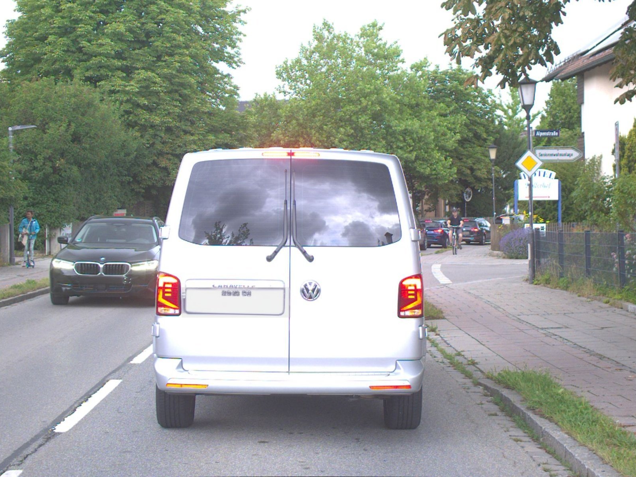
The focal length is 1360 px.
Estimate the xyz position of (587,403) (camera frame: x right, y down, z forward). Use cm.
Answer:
(195, 118, 987)

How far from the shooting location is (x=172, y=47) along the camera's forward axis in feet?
187

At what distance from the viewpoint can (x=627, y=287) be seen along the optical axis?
21067mm

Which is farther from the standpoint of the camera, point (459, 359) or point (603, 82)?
point (603, 82)

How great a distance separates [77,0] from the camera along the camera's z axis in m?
55.9

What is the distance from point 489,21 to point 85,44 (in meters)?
44.5

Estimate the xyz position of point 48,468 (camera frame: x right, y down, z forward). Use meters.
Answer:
(-1.63, 1.38, 8.19)

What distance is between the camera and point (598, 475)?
7.60m

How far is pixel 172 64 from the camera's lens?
5778 cm

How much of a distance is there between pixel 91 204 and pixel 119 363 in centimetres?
3427

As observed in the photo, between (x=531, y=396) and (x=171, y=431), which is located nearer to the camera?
(x=171, y=431)

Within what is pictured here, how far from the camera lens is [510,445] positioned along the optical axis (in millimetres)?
9043

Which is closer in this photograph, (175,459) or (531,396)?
(175,459)

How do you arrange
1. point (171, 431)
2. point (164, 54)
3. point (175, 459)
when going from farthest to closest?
point (164, 54), point (171, 431), point (175, 459)

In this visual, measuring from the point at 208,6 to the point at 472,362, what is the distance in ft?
153

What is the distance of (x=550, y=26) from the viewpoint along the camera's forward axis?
41.0ft

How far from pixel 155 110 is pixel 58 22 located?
19.3ft

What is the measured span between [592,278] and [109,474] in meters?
16.4

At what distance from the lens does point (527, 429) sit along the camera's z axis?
385 inches

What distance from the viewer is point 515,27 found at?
1213cm

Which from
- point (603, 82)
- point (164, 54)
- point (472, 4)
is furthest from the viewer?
point (164, 54)

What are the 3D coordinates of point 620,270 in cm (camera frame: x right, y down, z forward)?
(550, 58, 2485)

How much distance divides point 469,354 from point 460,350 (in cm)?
63
